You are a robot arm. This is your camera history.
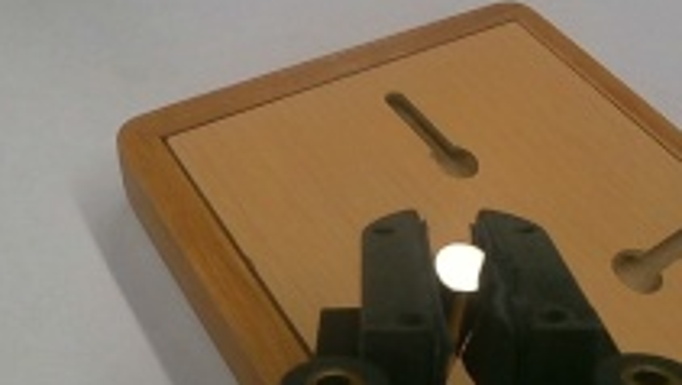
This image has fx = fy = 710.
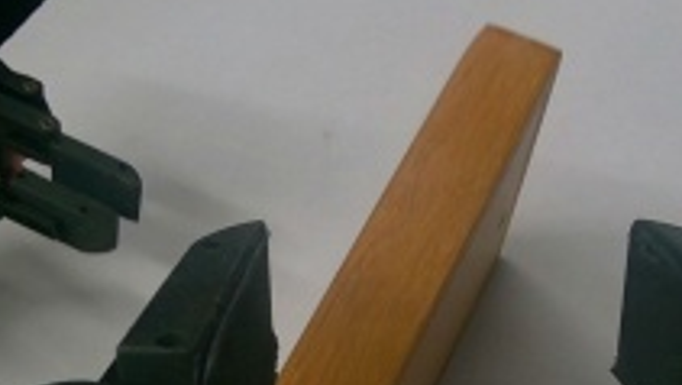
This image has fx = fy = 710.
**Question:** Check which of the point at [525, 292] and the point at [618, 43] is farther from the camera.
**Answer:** the point at [618, 43]

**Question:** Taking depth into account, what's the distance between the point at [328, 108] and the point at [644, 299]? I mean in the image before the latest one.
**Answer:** ~0.081 m

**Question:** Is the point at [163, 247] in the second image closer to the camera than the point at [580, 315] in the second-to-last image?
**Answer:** no

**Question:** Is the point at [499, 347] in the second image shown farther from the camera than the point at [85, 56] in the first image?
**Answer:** yes

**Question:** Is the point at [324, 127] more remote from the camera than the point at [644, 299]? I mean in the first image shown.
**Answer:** yes

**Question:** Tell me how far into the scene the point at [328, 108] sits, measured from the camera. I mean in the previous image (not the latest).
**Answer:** ~0.164 m

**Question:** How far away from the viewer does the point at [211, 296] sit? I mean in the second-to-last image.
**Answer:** ~0.129 m

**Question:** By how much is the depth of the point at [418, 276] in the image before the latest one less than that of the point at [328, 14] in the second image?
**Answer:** 0.326 m

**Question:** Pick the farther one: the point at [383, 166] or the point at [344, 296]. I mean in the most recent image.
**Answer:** the point at [383, 166]

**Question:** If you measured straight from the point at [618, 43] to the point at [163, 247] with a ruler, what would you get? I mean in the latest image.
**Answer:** ~0.231 m

